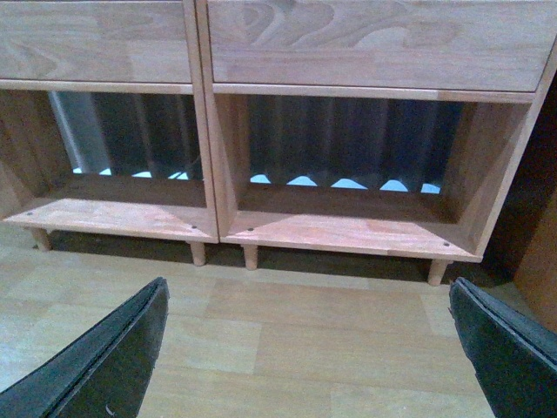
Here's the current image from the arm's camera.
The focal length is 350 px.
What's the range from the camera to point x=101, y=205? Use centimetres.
Approx. 97.4 centimetres.
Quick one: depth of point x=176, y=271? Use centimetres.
Approx. 87.9 centimetres.
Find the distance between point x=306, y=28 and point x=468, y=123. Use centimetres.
Approx. 47.7 centimetres.
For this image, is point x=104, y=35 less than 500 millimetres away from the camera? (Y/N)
N.
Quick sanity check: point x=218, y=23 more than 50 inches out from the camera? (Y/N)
N.
